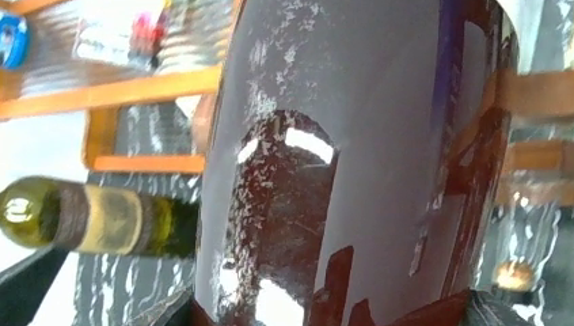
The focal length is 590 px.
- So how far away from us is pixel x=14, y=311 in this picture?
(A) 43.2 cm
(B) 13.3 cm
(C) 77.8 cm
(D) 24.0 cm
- A
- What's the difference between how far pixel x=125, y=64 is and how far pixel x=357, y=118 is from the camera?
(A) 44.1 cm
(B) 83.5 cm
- A
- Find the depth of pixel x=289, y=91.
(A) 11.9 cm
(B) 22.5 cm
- A
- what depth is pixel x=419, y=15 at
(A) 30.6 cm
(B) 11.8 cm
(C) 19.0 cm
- B
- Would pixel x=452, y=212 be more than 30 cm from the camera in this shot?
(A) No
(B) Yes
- A
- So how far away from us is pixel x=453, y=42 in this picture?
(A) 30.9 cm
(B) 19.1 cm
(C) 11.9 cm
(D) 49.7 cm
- C
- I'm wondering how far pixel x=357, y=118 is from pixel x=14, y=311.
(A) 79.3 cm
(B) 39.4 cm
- B
